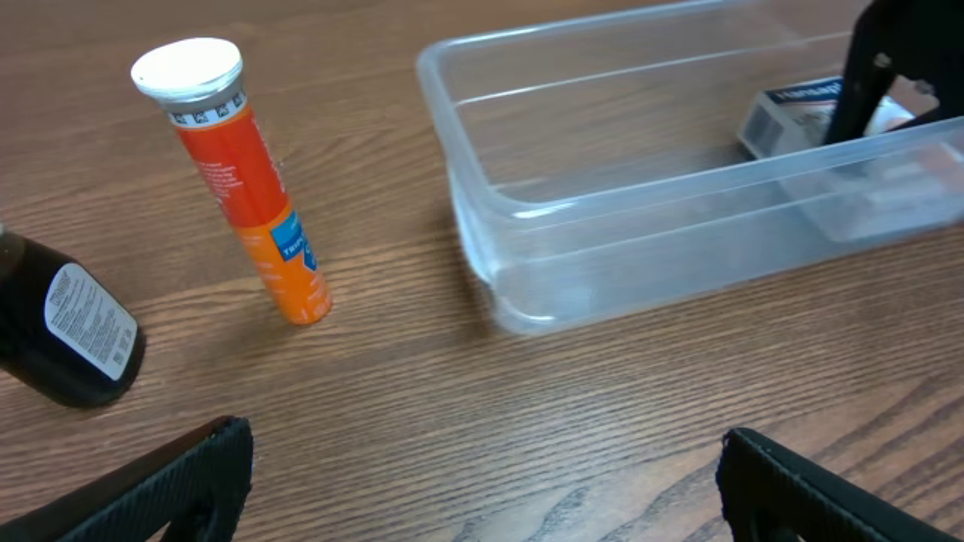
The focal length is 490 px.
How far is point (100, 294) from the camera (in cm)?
22.4
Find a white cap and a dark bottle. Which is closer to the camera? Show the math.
White cap: at (189, 68), depth ~ 15.9 cm
Dark bottle: at (71, 337), depth ~ 20.3 cm
Compare the depths: 15.9 < 20.3
Closer: white cap
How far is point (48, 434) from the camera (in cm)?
22.4
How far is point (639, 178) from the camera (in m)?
0.33
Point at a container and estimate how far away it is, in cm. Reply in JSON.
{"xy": [624, 213], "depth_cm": 18.4}
